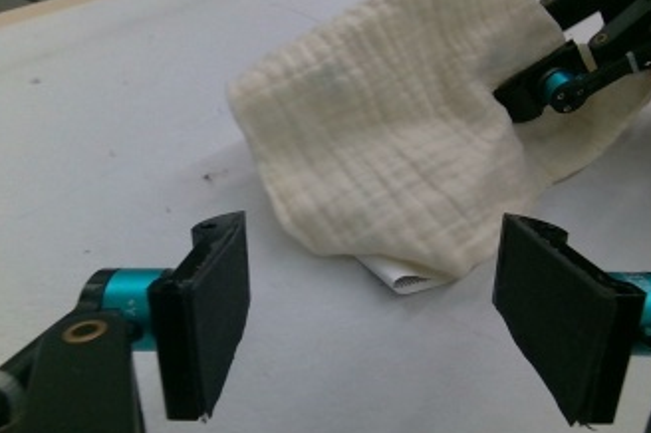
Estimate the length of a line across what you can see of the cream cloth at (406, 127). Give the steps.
True size ~ 15.5 cm
Edge pixels: (290, 234), (539, 6)
Size in the image = sqrt((539 - 290)**2 + (234 - 6)**2) = 338 px
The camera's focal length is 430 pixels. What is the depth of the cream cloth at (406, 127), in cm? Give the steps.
Distance = focal length * true size / size in the image = 430 * 15.5 / 338 = 19.7 cm
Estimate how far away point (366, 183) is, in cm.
18.5
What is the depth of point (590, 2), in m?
0.220
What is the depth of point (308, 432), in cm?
14.4
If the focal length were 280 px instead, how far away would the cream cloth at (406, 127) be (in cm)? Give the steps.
Distance = focal length * true size / size in the image = 280 * 15.5 / 338 = 12.8 cm
